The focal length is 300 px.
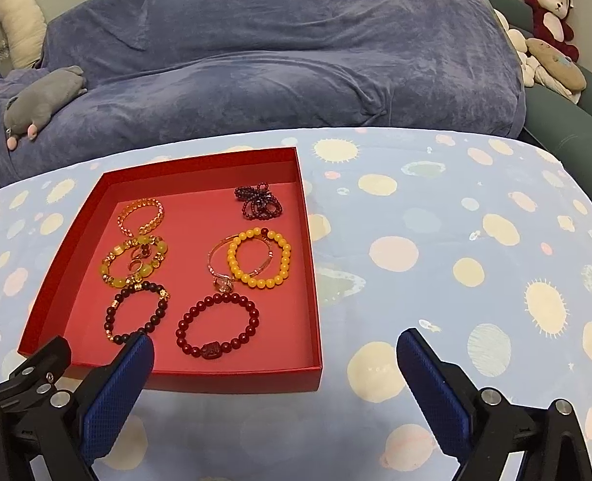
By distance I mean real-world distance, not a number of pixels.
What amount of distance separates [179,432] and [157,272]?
15.2cm

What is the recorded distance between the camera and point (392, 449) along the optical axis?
6.23 inches

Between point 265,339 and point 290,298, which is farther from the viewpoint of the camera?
point 290,298

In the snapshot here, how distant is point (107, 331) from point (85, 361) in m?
0.036

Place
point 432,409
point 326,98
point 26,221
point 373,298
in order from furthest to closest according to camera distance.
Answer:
1. point 326,98
2. point 26,221
3. point 373,298
4. point 432,409

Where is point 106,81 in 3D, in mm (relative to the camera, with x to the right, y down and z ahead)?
(-849, -744, 1039)

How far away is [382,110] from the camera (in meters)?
0.812

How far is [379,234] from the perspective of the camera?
29.1 cm

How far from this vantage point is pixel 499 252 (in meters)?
0.270

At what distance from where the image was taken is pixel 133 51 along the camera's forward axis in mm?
1000

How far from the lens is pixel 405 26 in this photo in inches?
36.34

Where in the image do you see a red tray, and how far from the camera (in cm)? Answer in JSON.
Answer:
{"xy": [60, 284], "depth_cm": 22.2}

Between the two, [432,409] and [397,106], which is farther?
[397,106]

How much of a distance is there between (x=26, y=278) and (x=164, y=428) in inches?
10.73

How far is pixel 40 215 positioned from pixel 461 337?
567 millimetres

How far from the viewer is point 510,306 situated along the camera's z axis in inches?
8.88

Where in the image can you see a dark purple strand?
[258, 202]

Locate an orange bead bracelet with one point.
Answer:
(258,258)

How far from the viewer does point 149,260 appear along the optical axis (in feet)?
0.907

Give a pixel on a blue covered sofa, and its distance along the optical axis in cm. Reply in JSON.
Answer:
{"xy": [274, 61], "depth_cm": 86.9}

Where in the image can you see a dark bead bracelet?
(135, 312)

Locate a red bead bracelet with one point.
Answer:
(218, 326)

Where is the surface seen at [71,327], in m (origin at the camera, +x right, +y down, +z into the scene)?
(-0.213, 0.081, 0.220)
